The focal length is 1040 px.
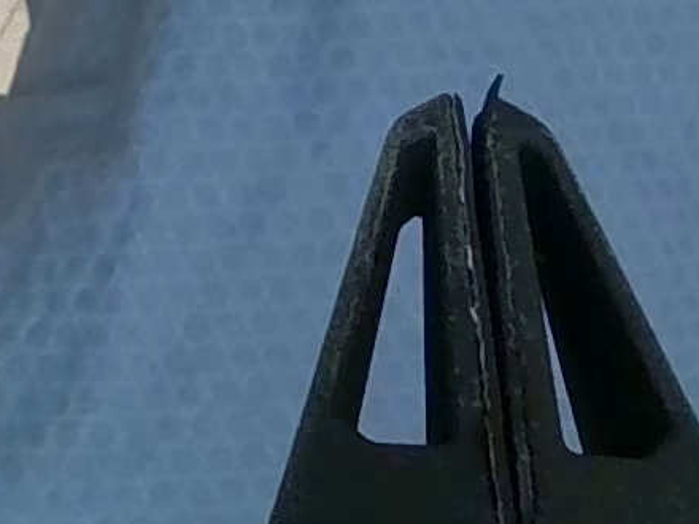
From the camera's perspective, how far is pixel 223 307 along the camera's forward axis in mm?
237

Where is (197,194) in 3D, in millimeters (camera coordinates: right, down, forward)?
(-36, -16, 236)

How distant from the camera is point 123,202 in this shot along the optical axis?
236 mm

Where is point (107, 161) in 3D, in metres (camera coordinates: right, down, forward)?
(-0.057, -0.024, 0.239)

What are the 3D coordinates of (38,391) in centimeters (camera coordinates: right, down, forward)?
(-7.1, 2.9, 23.7)

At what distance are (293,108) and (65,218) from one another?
2.30 inches

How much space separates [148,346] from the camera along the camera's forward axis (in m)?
0.236

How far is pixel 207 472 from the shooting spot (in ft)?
0.783

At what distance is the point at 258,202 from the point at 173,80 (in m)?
0.035

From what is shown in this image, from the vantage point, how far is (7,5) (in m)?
0.777

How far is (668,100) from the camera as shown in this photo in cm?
26.1

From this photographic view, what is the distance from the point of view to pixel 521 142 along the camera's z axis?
0.358 ft

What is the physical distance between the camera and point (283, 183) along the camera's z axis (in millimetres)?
238

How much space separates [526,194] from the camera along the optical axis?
10.9 cm

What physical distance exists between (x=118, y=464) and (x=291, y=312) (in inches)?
2.02

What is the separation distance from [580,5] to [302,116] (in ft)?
0.252

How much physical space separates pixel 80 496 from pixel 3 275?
54 millimetres

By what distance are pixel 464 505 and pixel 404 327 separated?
0.570 feet
